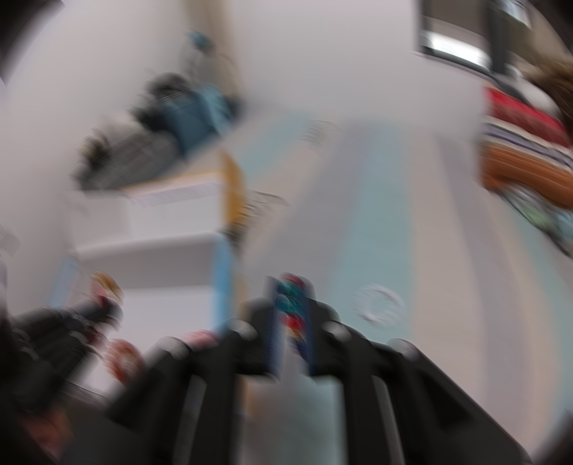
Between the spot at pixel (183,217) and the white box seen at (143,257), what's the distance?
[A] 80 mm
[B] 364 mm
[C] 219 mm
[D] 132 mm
C
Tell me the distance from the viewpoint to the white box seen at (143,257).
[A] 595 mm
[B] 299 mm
B
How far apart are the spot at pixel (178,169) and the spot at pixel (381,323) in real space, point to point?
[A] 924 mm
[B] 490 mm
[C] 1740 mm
A
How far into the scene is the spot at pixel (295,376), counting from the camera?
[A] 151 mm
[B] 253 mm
B
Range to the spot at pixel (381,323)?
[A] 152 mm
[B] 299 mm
B
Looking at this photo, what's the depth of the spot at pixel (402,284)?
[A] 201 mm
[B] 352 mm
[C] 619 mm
B
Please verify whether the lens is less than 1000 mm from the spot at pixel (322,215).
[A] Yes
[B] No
A
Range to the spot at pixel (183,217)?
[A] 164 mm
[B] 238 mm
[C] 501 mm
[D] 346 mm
C
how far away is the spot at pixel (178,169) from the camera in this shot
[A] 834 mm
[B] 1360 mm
A
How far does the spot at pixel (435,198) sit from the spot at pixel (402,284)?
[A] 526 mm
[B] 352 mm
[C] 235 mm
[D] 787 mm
B
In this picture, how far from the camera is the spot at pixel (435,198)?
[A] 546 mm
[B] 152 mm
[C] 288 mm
A
